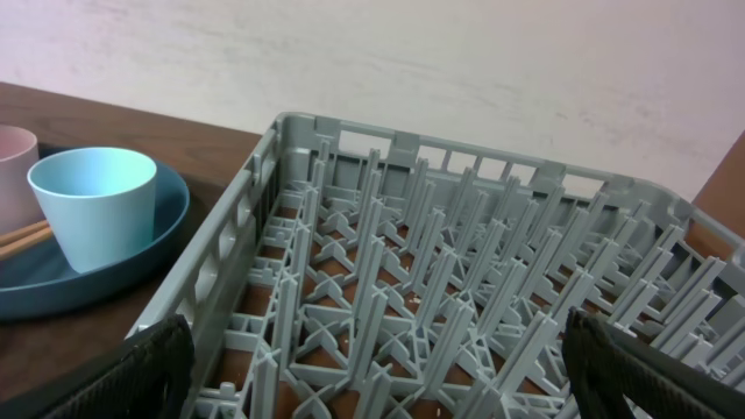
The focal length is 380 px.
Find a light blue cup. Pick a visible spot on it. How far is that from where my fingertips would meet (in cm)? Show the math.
Where the fingertips would meet: pixel (368, 346), depth: about 9.5 cm
Light blue cup: pixel (91, 182), depth: about 29.2 cm
Ahead = object depth - fingertip depth = 29.2 - 9.5 = 19.7 cm
Right of the fingertips: about -21.6 cm
Down from the fingertips: about -5.5 cm
Straight-line distance = sqrt(ahead^2 + right^2 + down^2) = sqrt(19.7^2 + (-21.6)^2 + (-5.5)^2) = 29.7 cm
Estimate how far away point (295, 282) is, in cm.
21.7
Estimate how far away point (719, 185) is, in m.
0.59
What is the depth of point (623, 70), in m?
0.53
